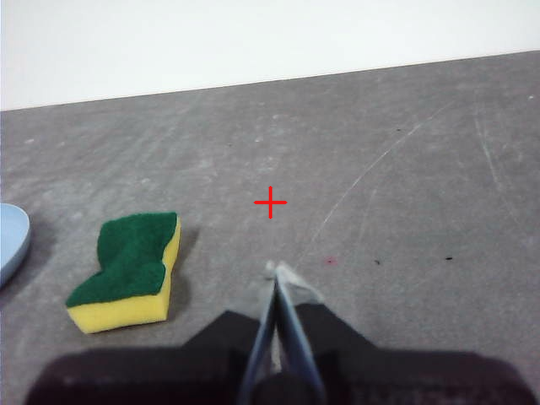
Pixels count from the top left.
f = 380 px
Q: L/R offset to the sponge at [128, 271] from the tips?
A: Left by 10.8 cm
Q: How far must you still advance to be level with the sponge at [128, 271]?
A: 12.6 cm
